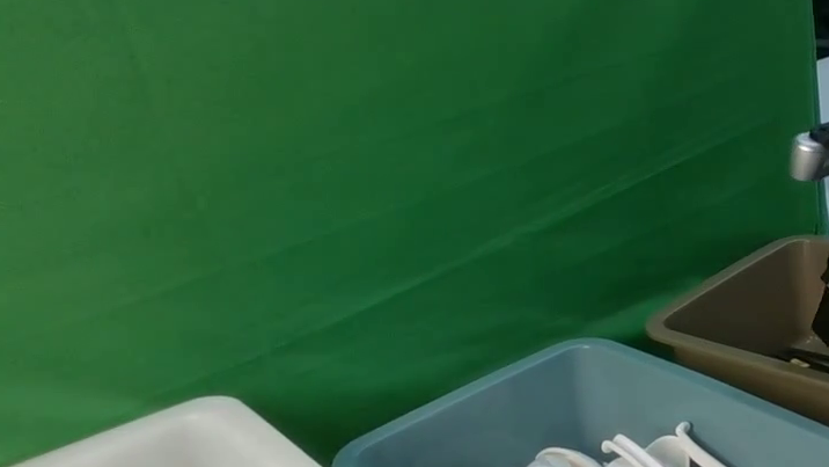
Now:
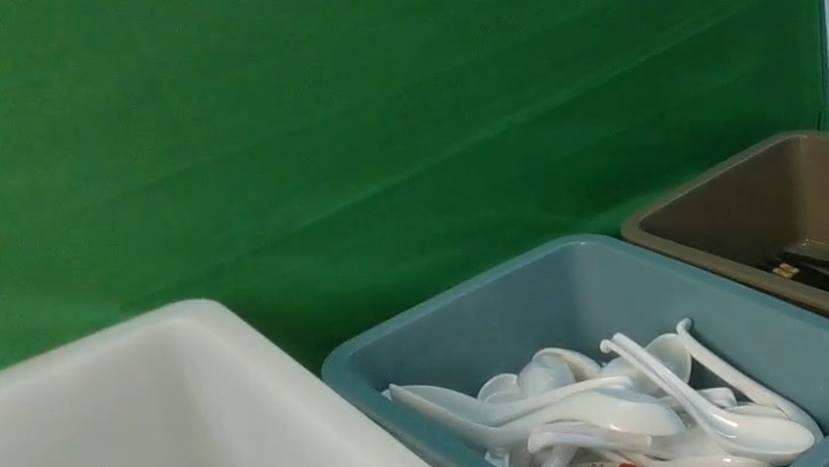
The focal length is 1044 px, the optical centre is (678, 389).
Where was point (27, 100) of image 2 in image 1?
[69, 208]
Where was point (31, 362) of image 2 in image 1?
[55, 454]
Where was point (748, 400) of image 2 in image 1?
out of view
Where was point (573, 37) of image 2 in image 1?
[583, 155]
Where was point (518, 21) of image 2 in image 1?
[532, 140]
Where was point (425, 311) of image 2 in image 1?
[434, 410]
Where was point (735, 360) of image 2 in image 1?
[732, 463]
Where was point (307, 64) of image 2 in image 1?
[333, 178]
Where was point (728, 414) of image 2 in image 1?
out of view
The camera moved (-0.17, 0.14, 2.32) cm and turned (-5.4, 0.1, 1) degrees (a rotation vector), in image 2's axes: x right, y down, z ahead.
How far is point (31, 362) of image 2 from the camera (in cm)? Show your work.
Match in image 1: (55, 454)
Lens distortion: small
Without the rotation = (55, 454) rotated by (5.4, -0.1, -1) degrees = (54, 366)
Shift in x = 54 - 31 = 23 px
Pixels from centre = 54 - 678 = -624 px
Depth = (focal length × move right - pixels from centre × move ahead) / shift = (1044 × (-0.17) - (-624) × 2.32) / 23 = (-177.48 - (-1447.68)) / 23 = 1270.2 / 23 = 55.2 cm
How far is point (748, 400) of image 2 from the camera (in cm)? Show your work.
Match in image 1: out of view, so can't triangulate
Depth ≈ 66.6 cm
